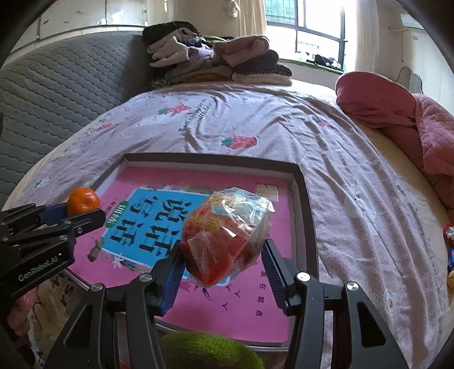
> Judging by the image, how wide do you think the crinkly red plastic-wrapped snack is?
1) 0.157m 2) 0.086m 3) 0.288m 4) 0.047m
4) 0.047m
